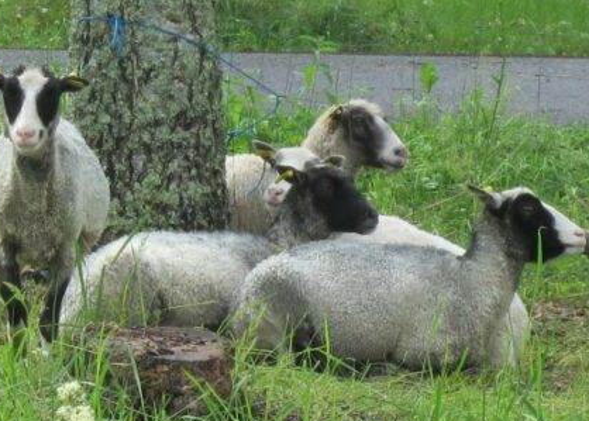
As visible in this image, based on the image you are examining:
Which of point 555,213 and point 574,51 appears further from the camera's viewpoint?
point 574,51

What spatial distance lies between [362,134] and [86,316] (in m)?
5.40

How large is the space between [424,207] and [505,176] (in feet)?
2.30

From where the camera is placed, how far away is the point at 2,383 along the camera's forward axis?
10.7m

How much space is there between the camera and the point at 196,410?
35.7ft

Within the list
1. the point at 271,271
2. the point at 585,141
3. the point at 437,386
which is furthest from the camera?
the point at 585,141

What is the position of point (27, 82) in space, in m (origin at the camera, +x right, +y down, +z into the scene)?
(-1.19, -0.57, 13.85)

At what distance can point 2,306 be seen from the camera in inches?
568

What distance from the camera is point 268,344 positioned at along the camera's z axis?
1460 centimetres

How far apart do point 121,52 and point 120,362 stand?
4519 millimetres

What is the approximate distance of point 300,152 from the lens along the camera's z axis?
16.2 metres

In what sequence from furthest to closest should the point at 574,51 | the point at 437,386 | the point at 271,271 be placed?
the point at 574,51 > the point at 271,271 > the point at 437,386

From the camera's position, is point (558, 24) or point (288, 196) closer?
point (288, 196)

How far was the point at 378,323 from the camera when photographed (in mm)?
14344

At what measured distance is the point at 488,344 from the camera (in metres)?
14.5

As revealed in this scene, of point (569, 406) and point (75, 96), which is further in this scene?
point (75, 96)

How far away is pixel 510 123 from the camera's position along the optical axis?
2020cm

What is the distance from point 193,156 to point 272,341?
4.62ft

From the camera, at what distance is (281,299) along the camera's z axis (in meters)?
14.3

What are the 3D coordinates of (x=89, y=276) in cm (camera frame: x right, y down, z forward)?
(-92, 30, 1393)

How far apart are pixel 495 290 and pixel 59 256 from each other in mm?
2077

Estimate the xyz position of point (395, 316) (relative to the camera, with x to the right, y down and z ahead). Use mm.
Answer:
(465, 488, 14360)

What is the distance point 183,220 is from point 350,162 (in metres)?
2.18
